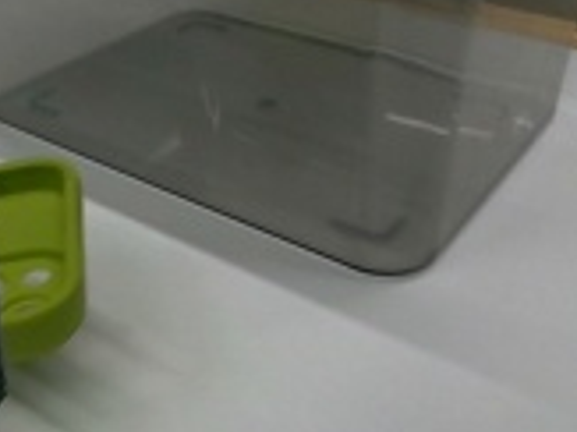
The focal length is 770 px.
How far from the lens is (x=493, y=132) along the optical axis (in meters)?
0.266

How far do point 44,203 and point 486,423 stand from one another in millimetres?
138

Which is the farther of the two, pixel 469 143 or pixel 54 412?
pixel 469 143

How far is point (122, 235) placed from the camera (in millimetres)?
273

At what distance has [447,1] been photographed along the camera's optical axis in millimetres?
202

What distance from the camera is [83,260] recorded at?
188 millimetres

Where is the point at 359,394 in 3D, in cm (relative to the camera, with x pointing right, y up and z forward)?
(1.9, -4.9, 21.3)

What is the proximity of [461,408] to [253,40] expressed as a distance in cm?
12.3

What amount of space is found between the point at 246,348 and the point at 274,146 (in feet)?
0.219

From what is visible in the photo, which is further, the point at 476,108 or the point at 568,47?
the point at 568,47

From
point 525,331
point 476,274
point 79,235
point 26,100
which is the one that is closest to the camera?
point 79,235

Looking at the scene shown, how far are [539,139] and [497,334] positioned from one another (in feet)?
0.425

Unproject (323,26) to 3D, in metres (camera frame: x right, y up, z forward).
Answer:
(0.010, 0.054, 0.218)

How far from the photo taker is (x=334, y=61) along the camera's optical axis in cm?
22.1

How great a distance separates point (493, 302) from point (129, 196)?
0.139 meters

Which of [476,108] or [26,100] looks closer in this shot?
[476,108]

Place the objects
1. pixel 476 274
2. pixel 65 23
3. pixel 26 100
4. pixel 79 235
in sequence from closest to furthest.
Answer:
pixel 79 235 → pixel 476 274 → pixel 65 23 → pixel 26 100

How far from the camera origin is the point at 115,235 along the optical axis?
0.273 m

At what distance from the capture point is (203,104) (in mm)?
261

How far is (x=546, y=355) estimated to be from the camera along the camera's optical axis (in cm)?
22.7

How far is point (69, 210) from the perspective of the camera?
205mm

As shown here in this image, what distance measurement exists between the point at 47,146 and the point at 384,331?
0.171 meters

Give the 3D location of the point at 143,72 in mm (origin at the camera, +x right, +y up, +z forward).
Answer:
(-51, 51, 270)
